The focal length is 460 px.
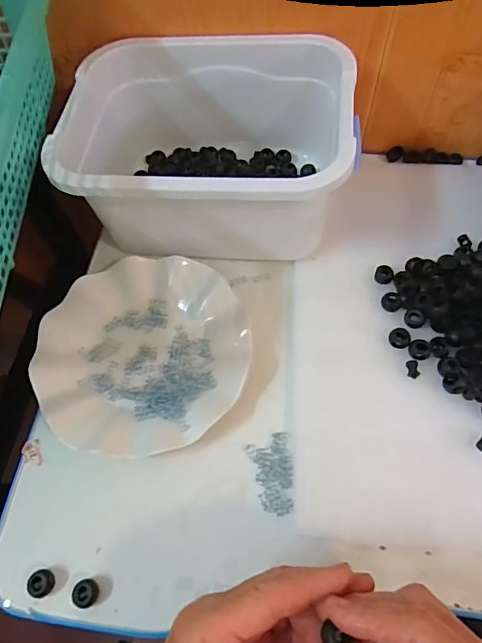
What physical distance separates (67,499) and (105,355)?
121 millimetres

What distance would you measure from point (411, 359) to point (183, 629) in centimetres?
26.2

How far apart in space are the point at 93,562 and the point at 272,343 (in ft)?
0.727

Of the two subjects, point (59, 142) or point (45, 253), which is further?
point (45, 253)

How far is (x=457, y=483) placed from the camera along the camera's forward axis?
35.2cm

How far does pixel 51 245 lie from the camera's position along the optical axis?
2.016ft

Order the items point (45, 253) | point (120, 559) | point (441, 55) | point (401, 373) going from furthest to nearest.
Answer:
point (45, 253) → point (441, 55) → point (401, 373) → point (120, 559)

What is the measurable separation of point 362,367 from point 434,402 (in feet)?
0.204

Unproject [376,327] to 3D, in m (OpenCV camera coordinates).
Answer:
(0.120, 0.006, 0.410)

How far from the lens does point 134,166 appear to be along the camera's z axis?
524 millimetres

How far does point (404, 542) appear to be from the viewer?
1.102 ft

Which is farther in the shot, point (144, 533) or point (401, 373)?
point (401, 373)

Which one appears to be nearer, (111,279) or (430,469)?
(430,469)

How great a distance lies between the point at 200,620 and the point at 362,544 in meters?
0.143

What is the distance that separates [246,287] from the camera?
44.8 centimetres

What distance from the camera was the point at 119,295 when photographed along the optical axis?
0.440 metres

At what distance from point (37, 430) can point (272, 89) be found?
15.31 inches

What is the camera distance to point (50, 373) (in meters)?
0.396

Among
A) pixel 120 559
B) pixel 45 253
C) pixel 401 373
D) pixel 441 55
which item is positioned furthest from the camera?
pixel 45 253

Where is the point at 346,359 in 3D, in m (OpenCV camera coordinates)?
(0.091, 0.033, 0.399)

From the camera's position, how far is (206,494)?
0.357 metres

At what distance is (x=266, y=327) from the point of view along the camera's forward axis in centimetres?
42.4

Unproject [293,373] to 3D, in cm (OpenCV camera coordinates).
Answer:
(4.5, 4.5, 39.8)
